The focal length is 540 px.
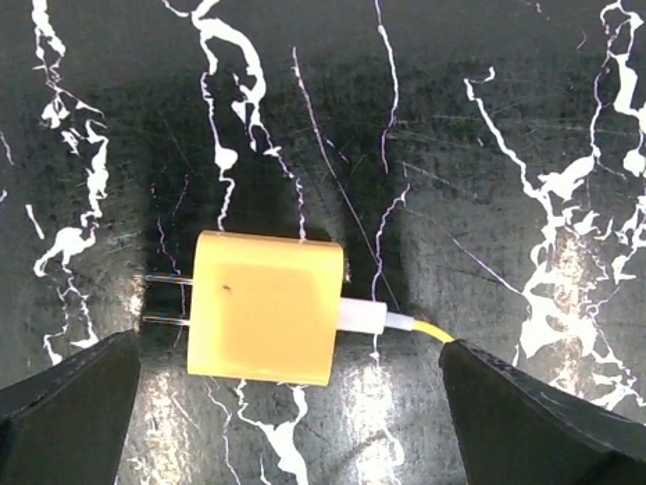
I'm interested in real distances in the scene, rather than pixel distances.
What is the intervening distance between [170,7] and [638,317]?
0.612ft

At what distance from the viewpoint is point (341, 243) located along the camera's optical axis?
0.586 ft

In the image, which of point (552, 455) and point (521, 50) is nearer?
point (552, 455)

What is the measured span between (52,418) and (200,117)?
10.6cm

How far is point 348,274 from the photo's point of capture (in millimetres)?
180

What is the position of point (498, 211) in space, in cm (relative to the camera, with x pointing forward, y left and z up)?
(18.2, -5.8, 1.0)

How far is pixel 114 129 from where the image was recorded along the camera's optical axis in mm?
167

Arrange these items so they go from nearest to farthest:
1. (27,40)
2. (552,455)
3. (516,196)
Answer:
(552,455) < (27,40) < (516,196)

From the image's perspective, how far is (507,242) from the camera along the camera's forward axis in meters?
0.18

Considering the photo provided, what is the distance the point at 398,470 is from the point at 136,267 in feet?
0.38

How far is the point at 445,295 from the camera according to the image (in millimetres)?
185

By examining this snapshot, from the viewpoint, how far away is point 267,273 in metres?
0.15

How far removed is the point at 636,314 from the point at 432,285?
0.07 meters

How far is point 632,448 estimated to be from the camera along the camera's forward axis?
0.07 m

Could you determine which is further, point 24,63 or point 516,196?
point 516,196

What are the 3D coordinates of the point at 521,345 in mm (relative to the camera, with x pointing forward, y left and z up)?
(190, -69, -36)

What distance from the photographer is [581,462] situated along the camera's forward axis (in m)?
0.08

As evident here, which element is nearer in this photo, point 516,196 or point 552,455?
point 552,455

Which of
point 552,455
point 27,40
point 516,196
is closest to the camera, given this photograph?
point 552,455

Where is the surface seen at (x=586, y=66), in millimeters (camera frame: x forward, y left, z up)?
(179, -84, 56)

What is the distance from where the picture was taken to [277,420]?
0.606 ft

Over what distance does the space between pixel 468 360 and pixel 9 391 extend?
98 millimetres

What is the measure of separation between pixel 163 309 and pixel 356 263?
65mm
